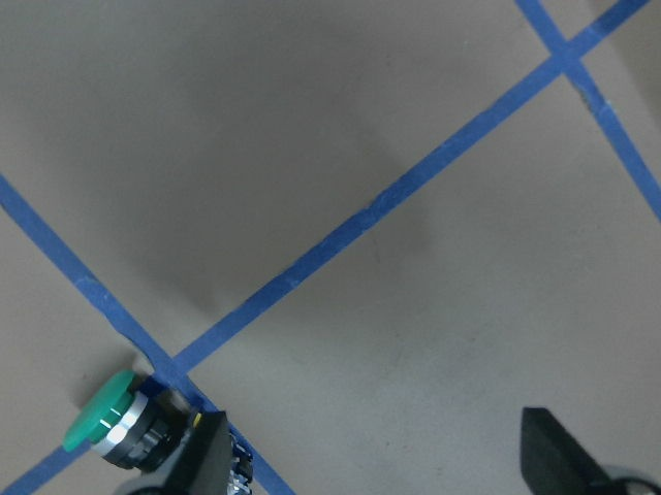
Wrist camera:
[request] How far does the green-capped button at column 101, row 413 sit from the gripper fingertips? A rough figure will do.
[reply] approximately 11 centimeters
